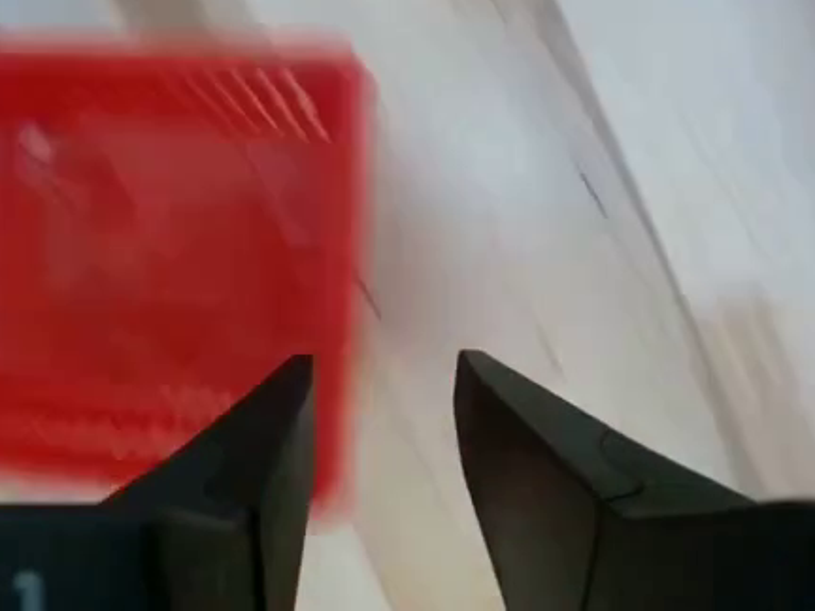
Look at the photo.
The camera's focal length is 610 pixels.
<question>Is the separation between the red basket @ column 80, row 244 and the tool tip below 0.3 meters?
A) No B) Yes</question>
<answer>B)</answer>
